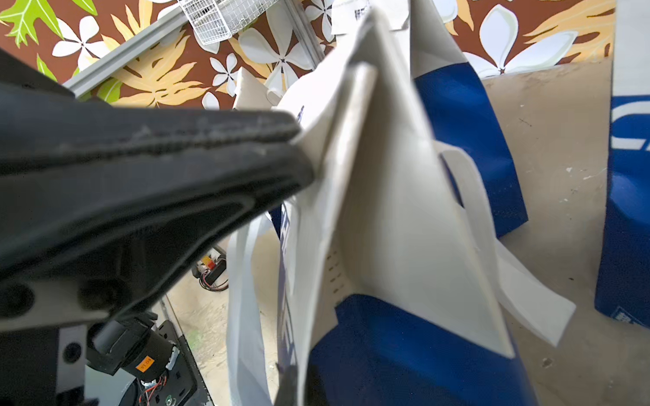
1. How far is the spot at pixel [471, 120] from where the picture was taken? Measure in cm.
28
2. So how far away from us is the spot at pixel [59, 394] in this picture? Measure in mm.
79
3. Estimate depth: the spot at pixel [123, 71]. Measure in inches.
24
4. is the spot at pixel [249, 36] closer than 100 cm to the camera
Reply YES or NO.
YES
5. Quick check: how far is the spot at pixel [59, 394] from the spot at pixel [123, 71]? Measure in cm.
71
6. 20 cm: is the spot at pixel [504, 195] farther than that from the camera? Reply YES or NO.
YES
